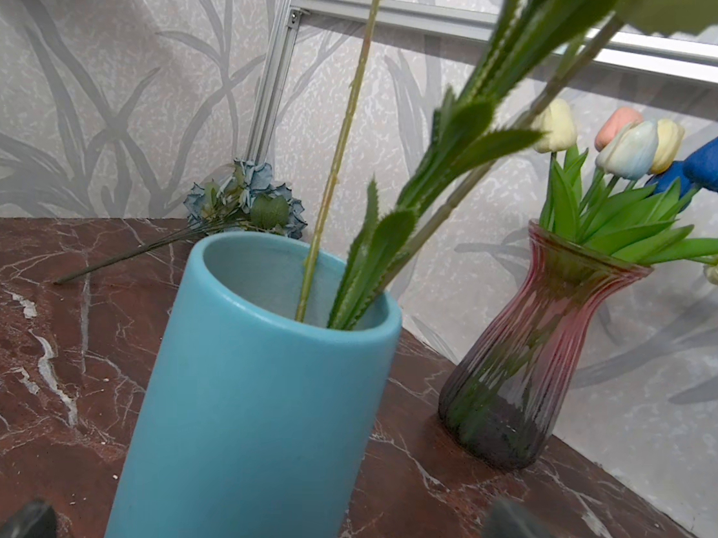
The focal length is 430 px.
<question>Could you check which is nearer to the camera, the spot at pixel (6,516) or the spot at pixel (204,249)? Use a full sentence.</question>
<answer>For the spot at pixel (6,516) versus the spot at pixel (204,249), closer to the camera is the spot at pixel (204,249).</answer>
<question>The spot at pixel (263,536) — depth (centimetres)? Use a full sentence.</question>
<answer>The z-distance from the camera to the spot at pixel (263,536) is 12.2 cm.</answer>
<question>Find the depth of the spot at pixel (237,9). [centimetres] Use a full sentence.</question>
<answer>The camera sees the spot at pixel (237,9) at a depth of 74.5 cm.</answer>
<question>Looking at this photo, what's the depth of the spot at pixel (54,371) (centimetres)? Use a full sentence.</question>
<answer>From the viewpoint of this photo, the spot at pixel (54,371) is 33.3 cm away.</answer>
